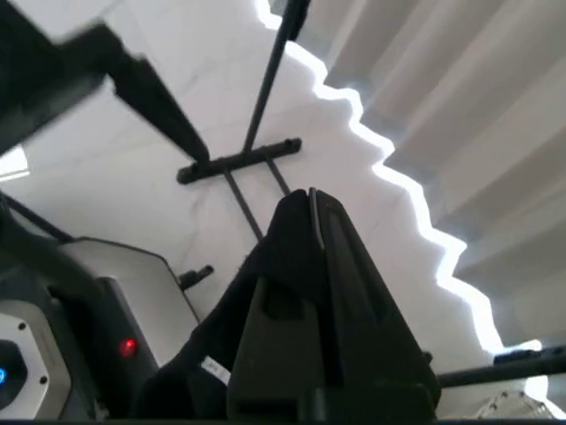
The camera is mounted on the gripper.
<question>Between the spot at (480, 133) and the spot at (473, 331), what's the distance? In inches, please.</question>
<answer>22.1 in</answer>
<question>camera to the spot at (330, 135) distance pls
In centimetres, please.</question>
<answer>128.4 cm</answer>
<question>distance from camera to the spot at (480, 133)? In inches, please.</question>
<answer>40.9 in</answer>
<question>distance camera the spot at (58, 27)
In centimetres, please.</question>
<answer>117.3 cm</answer>
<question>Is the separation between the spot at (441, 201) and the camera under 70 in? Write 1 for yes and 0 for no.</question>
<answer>1</answer>
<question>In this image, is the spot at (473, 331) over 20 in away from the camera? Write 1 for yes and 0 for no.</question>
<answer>1</answer>
